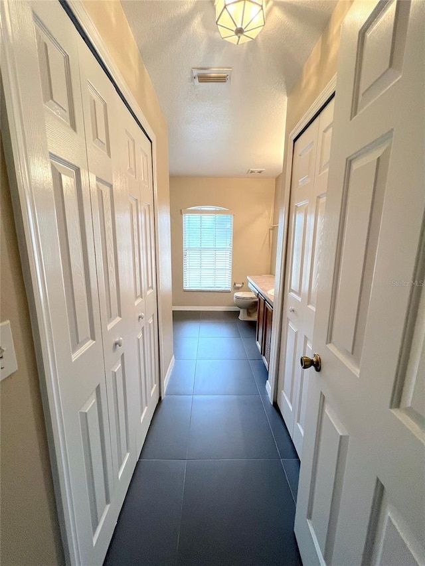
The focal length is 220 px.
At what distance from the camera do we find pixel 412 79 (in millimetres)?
457

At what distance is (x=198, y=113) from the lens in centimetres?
200

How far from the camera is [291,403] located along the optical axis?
1668 mm

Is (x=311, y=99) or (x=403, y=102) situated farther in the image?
(x=311, y=99)

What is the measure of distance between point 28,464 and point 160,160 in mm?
2070

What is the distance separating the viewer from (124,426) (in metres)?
1.22

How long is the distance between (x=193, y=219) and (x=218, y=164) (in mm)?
1180

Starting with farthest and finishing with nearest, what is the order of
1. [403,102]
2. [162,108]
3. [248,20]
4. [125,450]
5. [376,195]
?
[162,108], [125,450], [248,20], [376,195], [403,102]

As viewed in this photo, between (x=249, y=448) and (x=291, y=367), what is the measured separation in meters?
0.64

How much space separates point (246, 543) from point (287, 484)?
1.30 feet

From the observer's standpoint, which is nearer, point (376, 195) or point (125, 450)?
point (376, 195)

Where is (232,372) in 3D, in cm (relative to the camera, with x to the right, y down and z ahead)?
(22, 100, 248)

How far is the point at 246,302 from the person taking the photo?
3932 millimetres

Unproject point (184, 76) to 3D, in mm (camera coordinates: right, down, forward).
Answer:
(-195, -1427, 1540)

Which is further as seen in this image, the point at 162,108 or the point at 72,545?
the point at 162,108

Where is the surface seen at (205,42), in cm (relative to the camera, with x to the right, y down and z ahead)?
(-4, -136, 126)

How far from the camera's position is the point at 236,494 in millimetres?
1291

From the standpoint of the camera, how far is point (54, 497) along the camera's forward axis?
651 mm

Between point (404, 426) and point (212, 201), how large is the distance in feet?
14.1

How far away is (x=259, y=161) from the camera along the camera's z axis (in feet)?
10.7

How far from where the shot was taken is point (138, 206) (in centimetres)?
143

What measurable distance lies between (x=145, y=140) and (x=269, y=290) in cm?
205

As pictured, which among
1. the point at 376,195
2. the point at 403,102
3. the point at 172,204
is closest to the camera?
the point at 403,102
